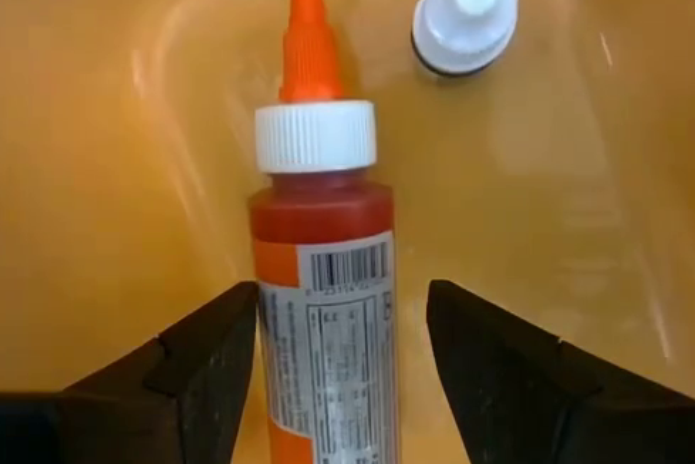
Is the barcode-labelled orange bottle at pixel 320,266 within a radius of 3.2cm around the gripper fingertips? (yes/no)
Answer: Yes.
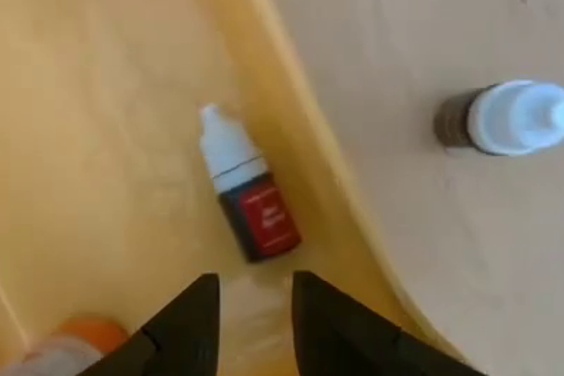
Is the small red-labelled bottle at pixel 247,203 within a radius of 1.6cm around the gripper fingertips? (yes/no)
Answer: No.
